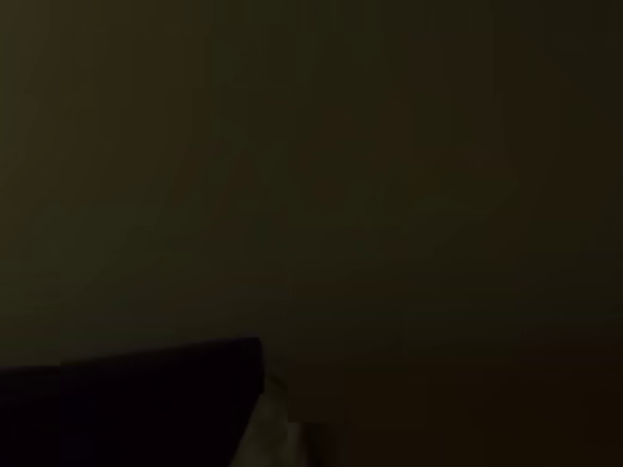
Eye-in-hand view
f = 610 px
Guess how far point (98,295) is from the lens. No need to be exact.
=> 64 centimetres.
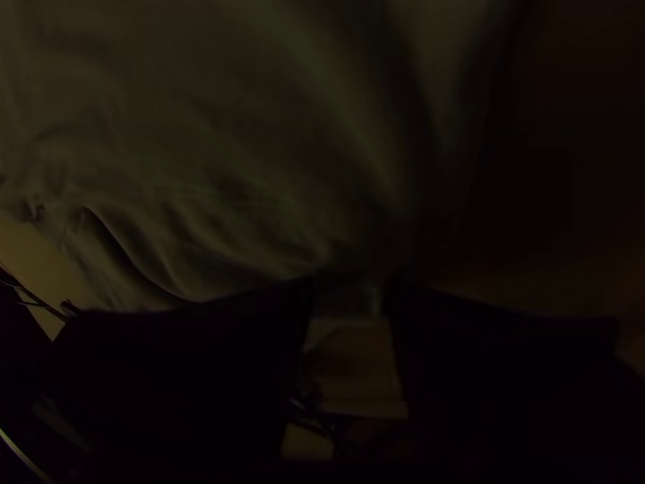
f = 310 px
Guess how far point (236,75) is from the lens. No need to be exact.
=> 8 centimetres.
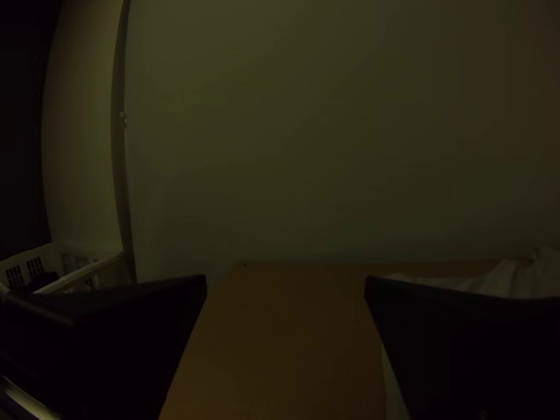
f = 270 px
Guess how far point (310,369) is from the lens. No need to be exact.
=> 24 centimetres.
